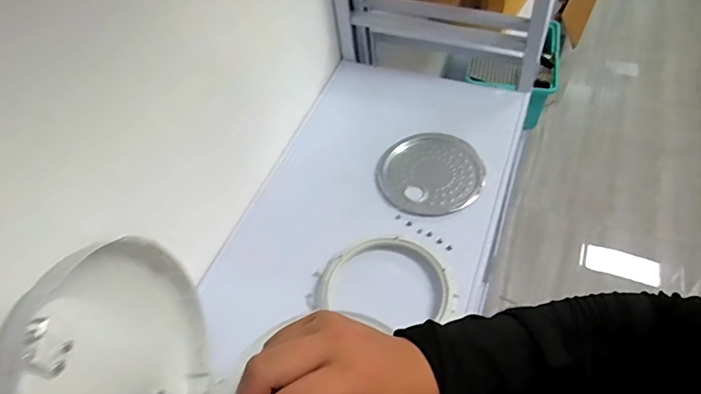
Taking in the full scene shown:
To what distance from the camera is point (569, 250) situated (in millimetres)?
1987

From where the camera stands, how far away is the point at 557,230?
1903 millimetres

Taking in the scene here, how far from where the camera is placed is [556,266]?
200.0cm

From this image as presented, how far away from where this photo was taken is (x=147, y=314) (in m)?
0.435

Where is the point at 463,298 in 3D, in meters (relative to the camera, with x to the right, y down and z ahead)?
(0.165, 0.148, 0.699)

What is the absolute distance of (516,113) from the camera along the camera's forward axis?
1006 millimetres

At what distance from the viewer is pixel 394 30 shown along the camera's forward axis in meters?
1.164

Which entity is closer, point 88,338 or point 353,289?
point 88,338

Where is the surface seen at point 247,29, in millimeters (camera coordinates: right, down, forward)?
(-177, -293, 889)

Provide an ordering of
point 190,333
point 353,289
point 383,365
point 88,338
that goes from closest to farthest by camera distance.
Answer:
point 383,365, point 88,338, point 190,333, point 353,289

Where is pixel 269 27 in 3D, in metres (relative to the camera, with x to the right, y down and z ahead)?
(-0.143, -0.304, 0.910)

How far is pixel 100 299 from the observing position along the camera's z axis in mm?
392

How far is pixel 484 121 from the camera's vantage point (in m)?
1.044

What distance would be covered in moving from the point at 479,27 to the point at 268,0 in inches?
17.34

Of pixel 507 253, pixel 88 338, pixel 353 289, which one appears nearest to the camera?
pixel 88 338

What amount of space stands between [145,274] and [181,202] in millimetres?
410

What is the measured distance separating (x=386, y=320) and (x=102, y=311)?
40.1cm

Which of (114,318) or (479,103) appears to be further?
(479,103)

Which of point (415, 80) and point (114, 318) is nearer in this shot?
point (114, 318)

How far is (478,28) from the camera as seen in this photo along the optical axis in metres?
1.038

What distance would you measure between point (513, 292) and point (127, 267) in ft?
6.114

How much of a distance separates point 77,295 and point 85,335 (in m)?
0.031

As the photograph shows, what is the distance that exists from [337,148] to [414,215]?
244mm
